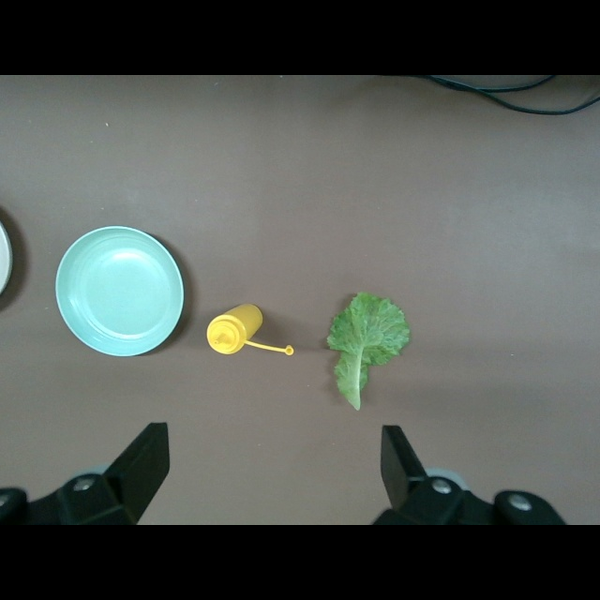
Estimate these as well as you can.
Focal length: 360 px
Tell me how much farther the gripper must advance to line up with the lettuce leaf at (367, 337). ~38.0 centimetres.
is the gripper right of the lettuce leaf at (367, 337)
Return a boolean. False
